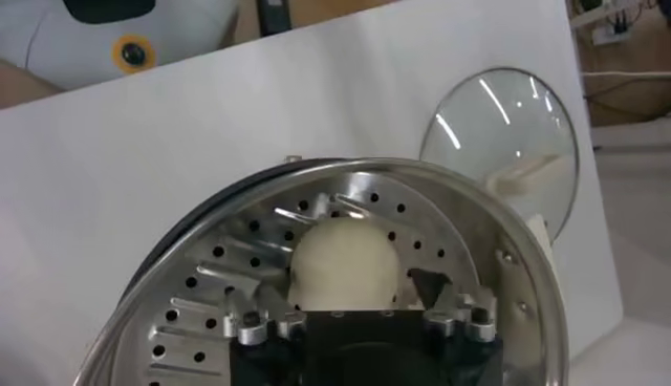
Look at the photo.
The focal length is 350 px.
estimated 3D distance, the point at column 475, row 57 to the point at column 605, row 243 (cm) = 40
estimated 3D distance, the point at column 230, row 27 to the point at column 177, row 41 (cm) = 14
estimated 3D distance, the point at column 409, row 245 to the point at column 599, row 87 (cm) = 135
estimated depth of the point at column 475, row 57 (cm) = 46
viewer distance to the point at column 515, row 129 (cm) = 50
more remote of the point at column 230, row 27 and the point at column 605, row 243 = point at column 230, row 27
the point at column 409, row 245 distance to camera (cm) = 28
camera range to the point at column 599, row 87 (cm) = 121
